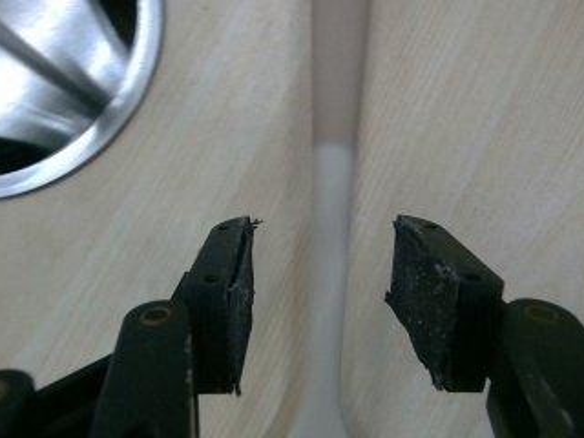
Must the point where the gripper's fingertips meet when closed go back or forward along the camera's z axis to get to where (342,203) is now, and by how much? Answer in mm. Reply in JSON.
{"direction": "forward", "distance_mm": 53}

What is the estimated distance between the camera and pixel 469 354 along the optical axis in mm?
73

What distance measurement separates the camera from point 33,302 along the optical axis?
0.535 ft

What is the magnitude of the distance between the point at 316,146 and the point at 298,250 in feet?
0.15

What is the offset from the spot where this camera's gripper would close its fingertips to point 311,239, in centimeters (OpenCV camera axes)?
(-0.2, 0.1, 5.2)

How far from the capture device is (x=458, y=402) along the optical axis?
0.528ft

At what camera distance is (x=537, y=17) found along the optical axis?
17.1cm

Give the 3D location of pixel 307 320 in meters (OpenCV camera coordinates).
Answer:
(0.006, 0.042, 0.163)

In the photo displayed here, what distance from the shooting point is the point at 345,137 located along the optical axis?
16.8cm

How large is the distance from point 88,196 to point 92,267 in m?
0.03

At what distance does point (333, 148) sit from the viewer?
0.550 feet

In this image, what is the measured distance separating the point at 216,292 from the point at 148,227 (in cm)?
10.6

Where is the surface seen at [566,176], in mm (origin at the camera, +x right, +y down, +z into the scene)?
(117, -18, 167)

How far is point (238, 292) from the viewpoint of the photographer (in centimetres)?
8.2

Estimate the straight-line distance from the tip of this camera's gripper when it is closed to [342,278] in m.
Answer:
0.06

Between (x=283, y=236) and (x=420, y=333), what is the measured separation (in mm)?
86

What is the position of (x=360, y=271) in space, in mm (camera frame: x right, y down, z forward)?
(28, 22, 165)

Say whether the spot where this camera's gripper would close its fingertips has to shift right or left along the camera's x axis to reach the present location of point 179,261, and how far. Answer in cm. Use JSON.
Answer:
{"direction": "left", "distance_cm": 5.6}

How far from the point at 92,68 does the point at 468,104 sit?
0.525 feet

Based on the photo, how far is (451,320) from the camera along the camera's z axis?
7.2 cm

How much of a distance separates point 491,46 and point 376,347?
0.14m

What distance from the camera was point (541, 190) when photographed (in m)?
0.17
